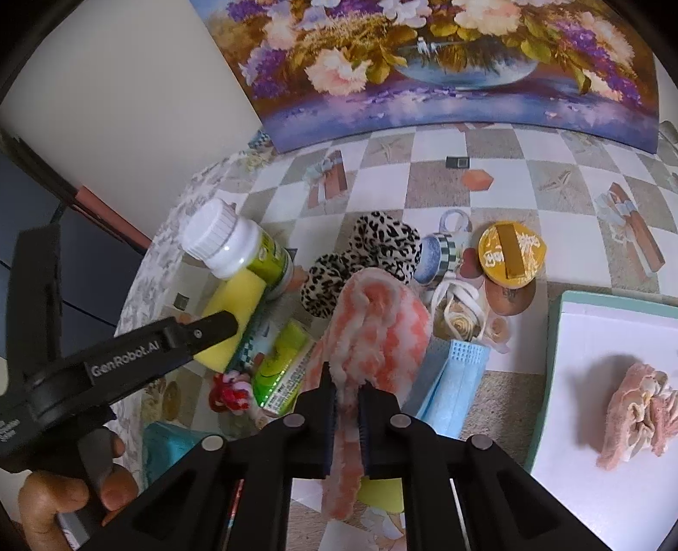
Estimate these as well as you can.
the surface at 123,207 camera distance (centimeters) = 98
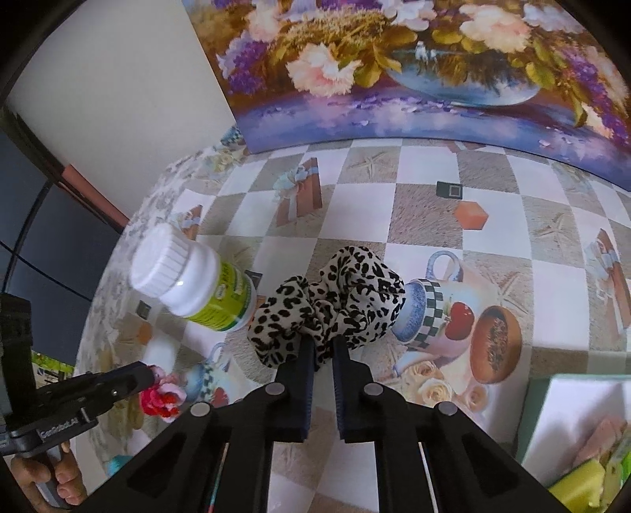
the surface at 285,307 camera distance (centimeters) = 13
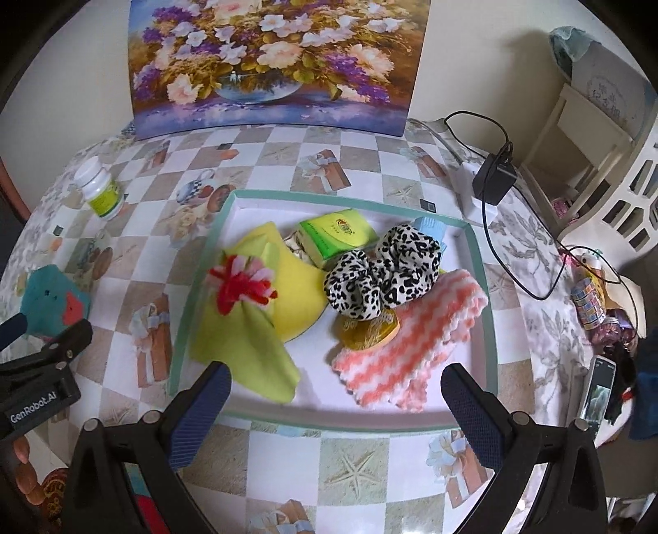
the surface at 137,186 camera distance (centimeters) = 31
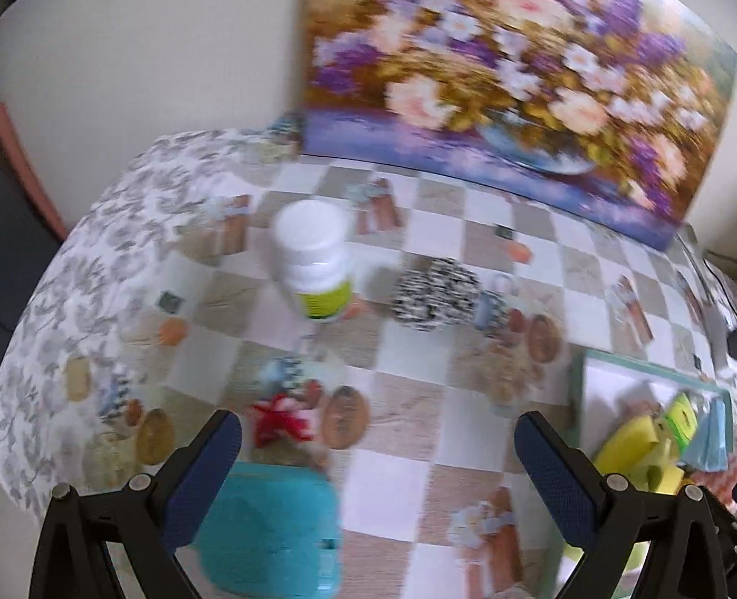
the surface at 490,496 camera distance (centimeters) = 21
